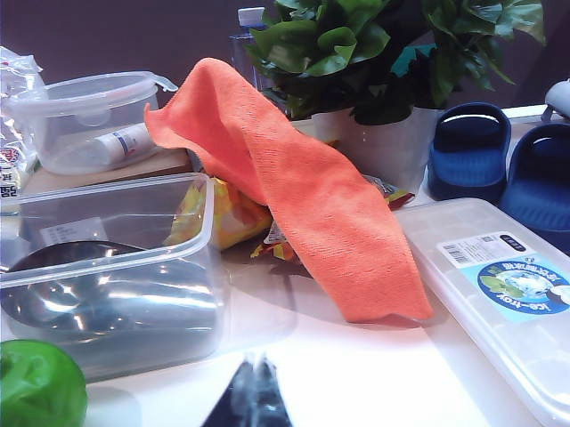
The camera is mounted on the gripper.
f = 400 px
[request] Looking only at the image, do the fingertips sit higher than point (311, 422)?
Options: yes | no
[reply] yes
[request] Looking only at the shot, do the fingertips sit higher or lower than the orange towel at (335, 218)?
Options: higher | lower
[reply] lower
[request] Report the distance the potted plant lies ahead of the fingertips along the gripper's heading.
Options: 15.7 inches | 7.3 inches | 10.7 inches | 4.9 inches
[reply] 10.7 inches
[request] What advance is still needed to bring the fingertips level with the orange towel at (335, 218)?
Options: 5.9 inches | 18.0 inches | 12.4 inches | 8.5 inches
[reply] 8.5 inches
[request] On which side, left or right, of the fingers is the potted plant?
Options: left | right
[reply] right
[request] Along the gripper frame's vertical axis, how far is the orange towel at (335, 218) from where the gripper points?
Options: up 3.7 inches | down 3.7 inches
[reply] down 3.7 inches
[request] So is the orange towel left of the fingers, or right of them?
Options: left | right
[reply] right
